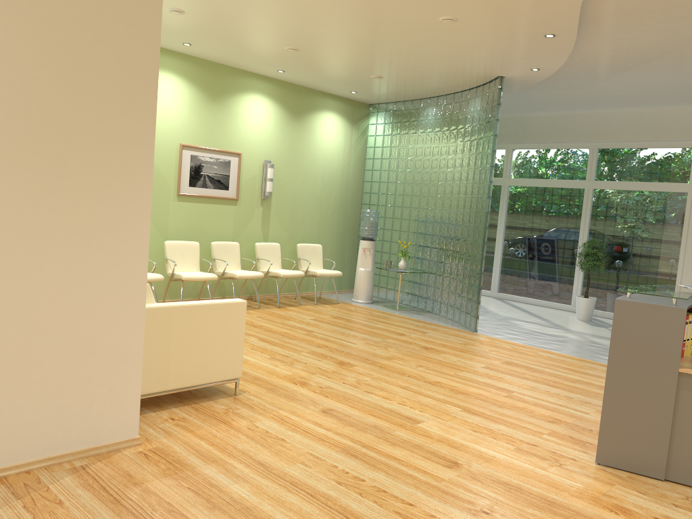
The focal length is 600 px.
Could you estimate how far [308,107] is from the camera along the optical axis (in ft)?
31.3

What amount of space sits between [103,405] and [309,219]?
21.9 ft

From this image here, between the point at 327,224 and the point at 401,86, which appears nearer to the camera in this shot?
the point at 401,86

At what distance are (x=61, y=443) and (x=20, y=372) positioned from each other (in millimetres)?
482

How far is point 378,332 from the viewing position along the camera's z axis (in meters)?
7.48

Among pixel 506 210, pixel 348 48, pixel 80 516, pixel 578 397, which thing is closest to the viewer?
pixel 80 516

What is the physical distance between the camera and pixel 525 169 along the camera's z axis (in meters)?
11.4

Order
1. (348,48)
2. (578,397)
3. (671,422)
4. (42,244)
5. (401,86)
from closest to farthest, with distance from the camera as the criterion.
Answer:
1. (42,244)
2. (671,422)
3. (578,397)
4. (348,48)
5. (401,86)

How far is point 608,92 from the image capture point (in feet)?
28.6

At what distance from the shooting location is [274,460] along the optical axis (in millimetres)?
3507

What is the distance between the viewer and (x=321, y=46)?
6980 mm

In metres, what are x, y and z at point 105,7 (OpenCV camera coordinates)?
(-1.26, -1.32, 3.13)

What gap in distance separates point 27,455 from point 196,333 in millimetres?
1380

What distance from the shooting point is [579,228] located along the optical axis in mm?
10645

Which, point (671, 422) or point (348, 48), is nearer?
point (671, 422)

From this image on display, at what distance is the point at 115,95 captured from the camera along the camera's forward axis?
3228 millimetres

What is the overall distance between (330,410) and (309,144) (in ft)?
19.8

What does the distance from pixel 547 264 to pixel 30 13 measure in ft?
32.1

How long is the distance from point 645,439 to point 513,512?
1.17 m

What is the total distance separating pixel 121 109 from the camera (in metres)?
3.26

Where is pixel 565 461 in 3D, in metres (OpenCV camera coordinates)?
(1.41, 1.30, 3.86)

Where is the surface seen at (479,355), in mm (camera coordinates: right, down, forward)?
(1481, 1068, 6649)

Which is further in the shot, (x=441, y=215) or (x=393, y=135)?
(x=393, y=135)
